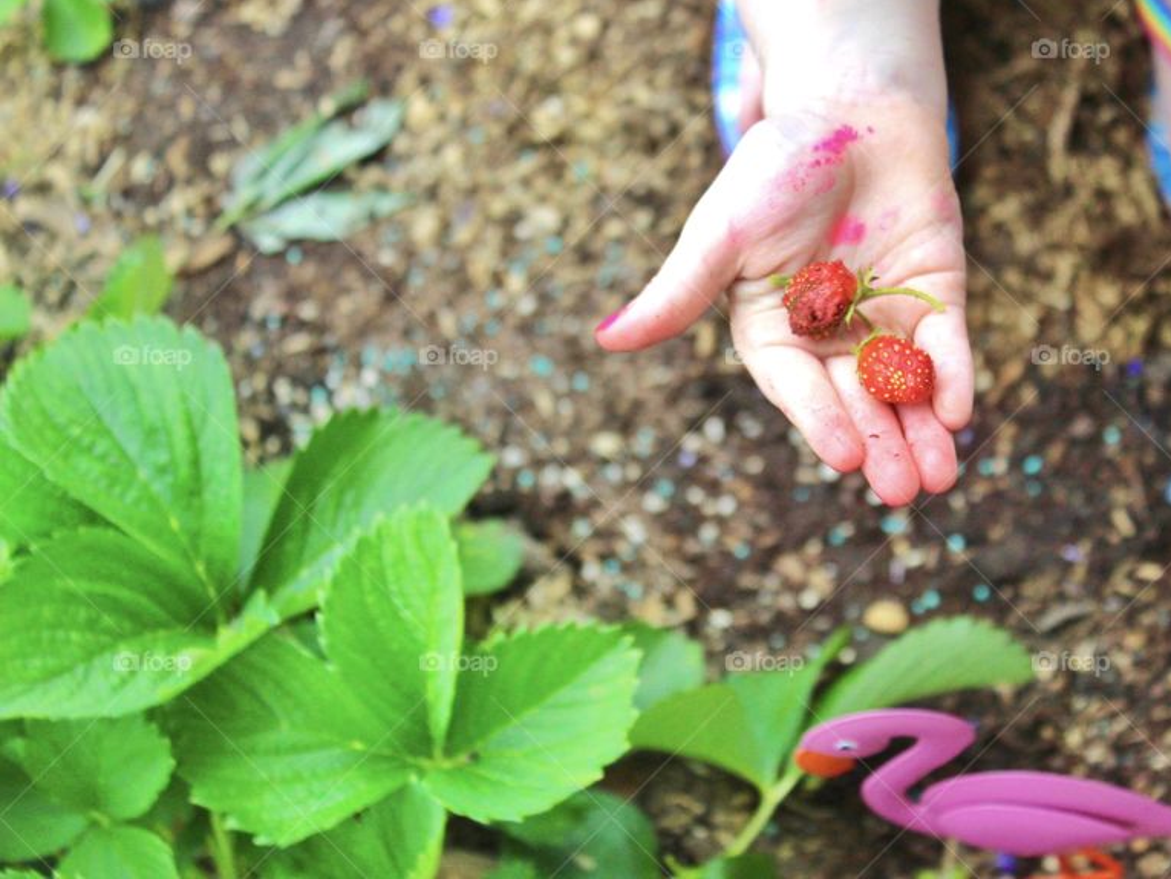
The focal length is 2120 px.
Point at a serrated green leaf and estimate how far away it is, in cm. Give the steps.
Location: (282, 745)
Opposite edges: (169, 711), (407, 781)
Size in the image = sqrt((407 - 169)^2 + (781 - 711)^2) = 248 px
True size ≈ 7.4 cm
Distance from the camera = focal length * true size / size in the image = 2120 * 7.4 / 248 = 63.3 cm
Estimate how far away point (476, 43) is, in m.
0.79
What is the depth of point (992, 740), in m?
0.71
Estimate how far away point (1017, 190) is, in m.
0.76
